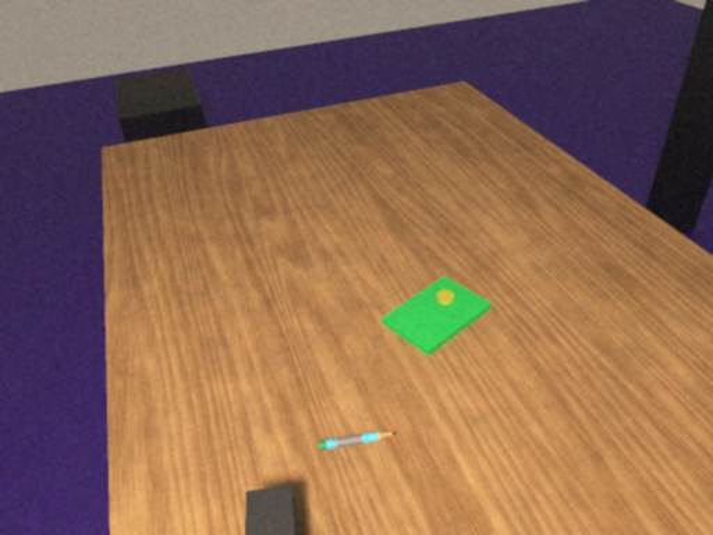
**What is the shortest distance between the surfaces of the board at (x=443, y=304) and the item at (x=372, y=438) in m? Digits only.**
0.15

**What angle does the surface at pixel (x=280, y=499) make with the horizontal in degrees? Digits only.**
0

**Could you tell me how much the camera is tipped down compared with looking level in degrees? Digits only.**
38

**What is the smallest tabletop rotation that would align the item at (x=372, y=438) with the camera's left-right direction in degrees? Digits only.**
9

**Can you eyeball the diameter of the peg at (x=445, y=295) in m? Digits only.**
0.03

